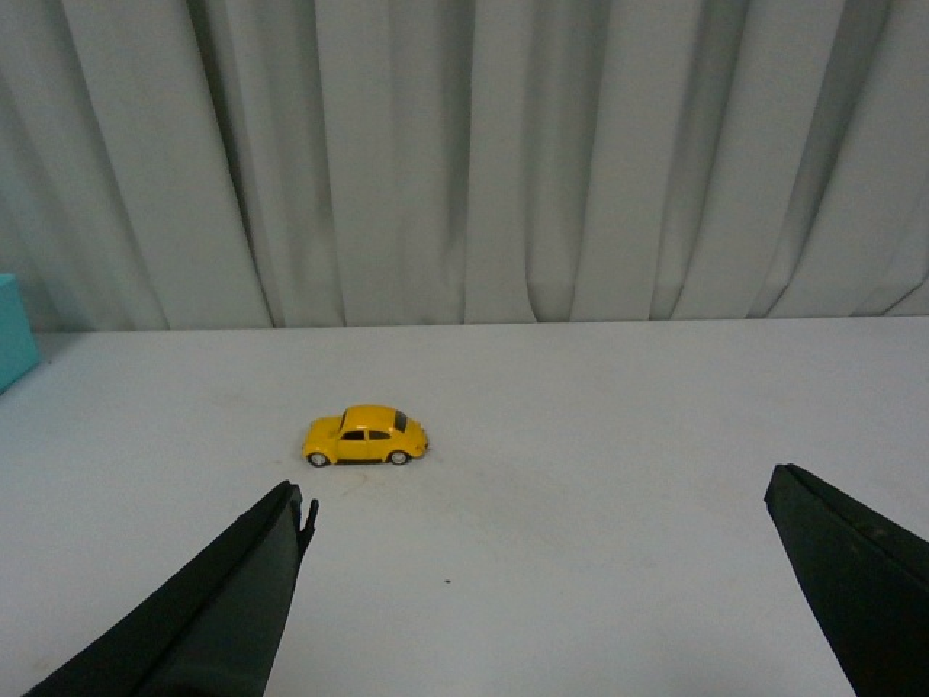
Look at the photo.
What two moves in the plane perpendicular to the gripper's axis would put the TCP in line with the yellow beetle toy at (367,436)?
left by 8.7 centimetres, then down by 21.8 centimetres
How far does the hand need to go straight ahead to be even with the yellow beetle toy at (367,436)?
29.2 centimetres
